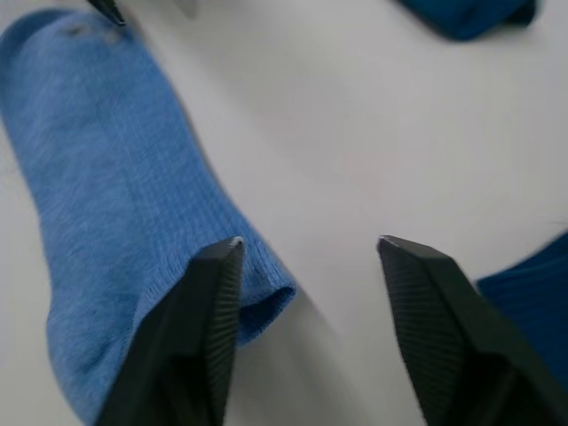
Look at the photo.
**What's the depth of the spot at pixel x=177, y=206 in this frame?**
Roughly 14.3 cm.

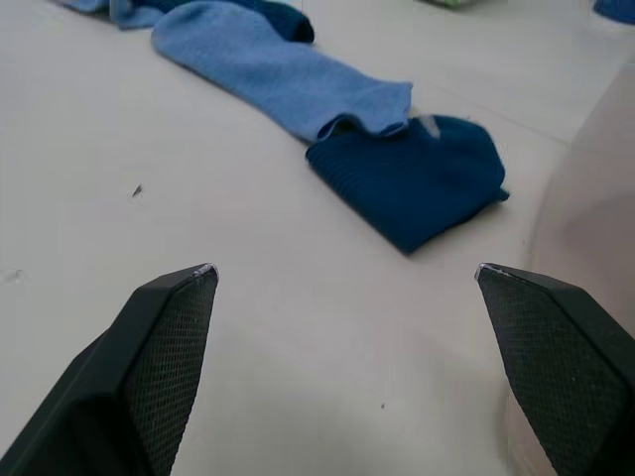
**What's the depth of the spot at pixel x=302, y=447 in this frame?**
Roughly 12.5 cm.

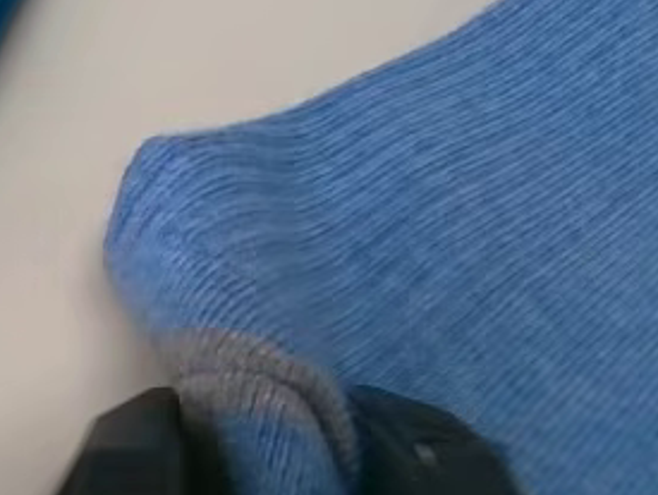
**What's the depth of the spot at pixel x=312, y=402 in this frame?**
Roughly 8.5 cm.

